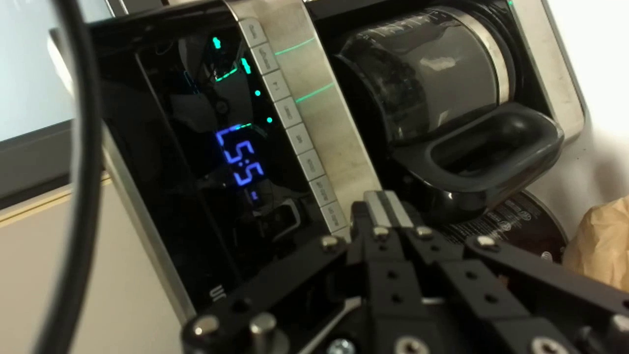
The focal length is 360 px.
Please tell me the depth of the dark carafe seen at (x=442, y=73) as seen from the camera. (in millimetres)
It's about 279 millimetres away.

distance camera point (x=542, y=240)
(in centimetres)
Roughly 34.6 centimetres from the viewpoint.

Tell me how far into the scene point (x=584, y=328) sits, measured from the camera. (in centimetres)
Roughly 9.9 centimetres.

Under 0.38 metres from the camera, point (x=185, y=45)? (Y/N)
Y

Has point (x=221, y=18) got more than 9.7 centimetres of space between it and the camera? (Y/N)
Y

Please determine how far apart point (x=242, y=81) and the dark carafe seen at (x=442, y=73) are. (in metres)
Roughly 0.163 metres.

